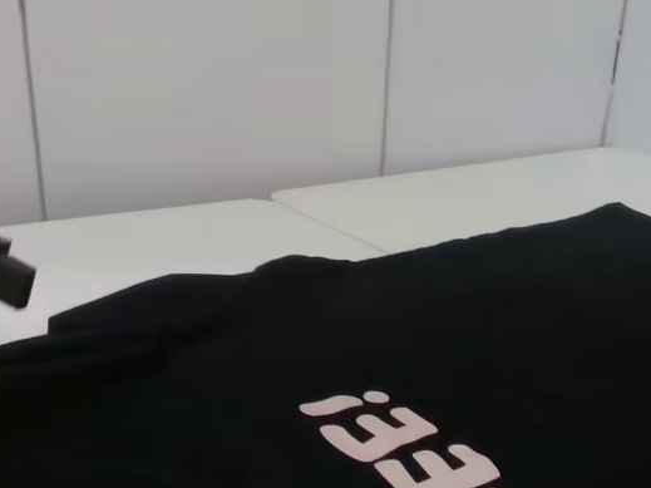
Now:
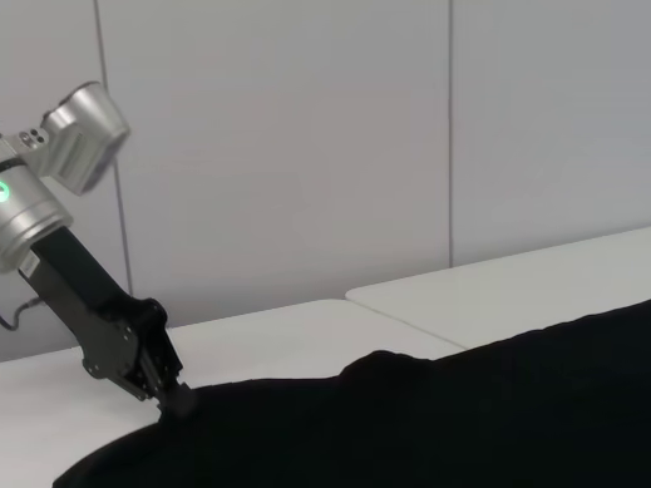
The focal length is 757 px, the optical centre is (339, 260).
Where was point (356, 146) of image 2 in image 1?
[290, 39]
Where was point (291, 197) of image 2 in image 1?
[218, 89]
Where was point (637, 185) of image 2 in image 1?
[571, 106]
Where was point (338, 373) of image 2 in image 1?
[251, 270]
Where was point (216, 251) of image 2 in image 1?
[134, 140]
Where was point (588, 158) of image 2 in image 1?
[526, 75]
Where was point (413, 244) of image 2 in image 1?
[343, 149]
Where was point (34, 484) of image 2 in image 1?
out of view
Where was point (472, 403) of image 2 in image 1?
[389, 304]
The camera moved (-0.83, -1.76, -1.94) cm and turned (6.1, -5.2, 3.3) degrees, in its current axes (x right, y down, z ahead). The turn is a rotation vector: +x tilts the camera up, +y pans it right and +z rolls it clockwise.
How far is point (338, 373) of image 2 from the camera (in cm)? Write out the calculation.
In image 1: (251, 270)
Lens distortion: small
Without the rotation = (251, 270) rotated by (-6.1, 5.2, -3.3) degrees = (323, 354)
Parallax in y = 354 − 373 = -19 px
Pixels from centre = 354 − 260 = 94 px
Depth = (focal length × move down − pixels from centre × move ahead) / parallax = (757 × (-1.76) − 94 × (-1.94)) / (-19) = (-1332.32 − (-182.36)) / (-19) = -1149.96 / (-19) = 60.5 cm
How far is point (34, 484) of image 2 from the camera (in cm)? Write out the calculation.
In image 1: out of view, so can't triangulate
Estimated depth ≈ 45.3 cm
